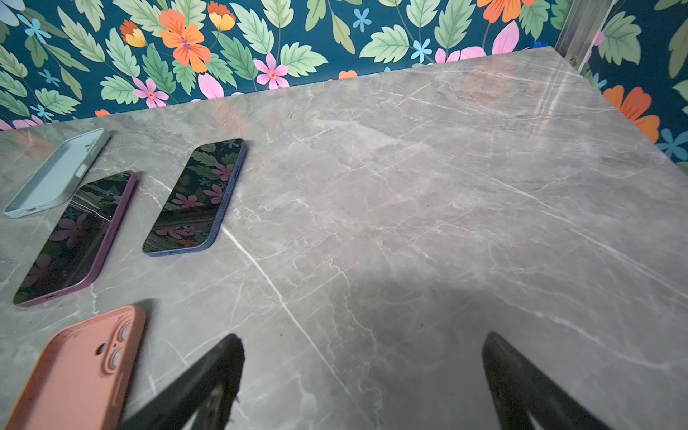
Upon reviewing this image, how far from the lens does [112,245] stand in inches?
9.71

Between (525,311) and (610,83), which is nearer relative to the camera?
(525,311)

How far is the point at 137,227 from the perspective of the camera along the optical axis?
25.7cm

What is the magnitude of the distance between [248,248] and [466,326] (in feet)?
0.60

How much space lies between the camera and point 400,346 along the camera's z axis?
15.5cm

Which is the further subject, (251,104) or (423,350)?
(251,104)

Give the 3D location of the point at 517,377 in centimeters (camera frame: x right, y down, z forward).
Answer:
(4.7, 4.7, 7.1)

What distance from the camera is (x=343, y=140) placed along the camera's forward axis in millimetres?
288

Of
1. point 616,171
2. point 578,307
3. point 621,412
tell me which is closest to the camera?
point 621,412

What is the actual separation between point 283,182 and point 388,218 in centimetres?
12.4

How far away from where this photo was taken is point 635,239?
0.559ft

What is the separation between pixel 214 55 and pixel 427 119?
0.37 metres

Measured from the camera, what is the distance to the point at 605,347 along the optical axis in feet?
0.45

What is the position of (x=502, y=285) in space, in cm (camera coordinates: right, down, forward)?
(10.0, 5.0, 16.7)

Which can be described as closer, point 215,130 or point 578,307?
point 578,307

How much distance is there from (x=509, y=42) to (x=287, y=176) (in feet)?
1.26

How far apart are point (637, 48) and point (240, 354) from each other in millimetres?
476

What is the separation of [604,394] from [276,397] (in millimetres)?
183

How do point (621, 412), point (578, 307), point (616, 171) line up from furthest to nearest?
1. point (616, 171)
2. point (578, 307)
3. point (621, 412)

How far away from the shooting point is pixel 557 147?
232 mm

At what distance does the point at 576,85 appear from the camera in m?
0.28

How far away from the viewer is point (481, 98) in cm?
29.6

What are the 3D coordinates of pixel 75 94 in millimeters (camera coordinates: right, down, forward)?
(-543, -204, 460)
